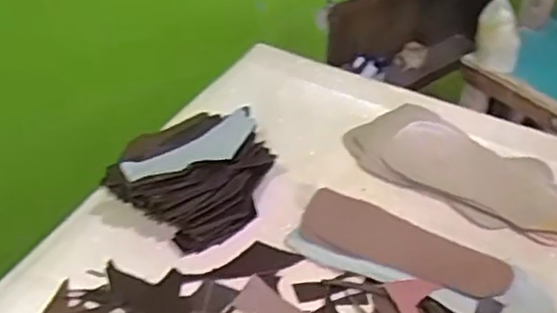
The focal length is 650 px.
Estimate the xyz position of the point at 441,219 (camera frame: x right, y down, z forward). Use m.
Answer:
(0.197, 0.076, 0.776)

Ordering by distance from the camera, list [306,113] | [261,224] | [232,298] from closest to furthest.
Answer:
[232,298], [261,224], [306,113]

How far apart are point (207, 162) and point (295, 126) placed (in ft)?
0.73

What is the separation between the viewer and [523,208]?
780 mm

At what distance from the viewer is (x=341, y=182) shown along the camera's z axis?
2.703 ft

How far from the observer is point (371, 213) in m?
0.79

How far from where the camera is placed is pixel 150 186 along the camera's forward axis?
0.71 m

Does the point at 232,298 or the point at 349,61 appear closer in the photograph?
the point at 232,298

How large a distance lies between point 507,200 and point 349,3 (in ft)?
2.33

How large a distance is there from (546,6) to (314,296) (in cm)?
87.0

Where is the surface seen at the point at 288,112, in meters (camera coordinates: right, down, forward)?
(0.015, -0.062, 0.918)

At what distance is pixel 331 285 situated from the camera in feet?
2.35

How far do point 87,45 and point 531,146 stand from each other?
678 mm

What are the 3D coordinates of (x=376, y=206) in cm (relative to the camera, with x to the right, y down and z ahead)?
(12.2, 6.2, 79.9)

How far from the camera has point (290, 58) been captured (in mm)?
1003

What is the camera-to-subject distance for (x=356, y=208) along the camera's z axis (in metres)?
0.80

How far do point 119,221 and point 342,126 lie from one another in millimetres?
329

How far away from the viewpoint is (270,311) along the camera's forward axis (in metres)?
0.69

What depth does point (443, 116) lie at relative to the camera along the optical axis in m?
0.88

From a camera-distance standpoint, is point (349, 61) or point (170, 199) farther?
point (349, 61)

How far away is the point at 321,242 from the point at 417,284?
0.12 m

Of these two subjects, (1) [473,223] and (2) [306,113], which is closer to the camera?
(1) [473,223]

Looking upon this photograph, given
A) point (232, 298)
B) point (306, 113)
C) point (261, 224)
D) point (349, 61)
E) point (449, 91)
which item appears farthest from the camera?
point (449, 91)
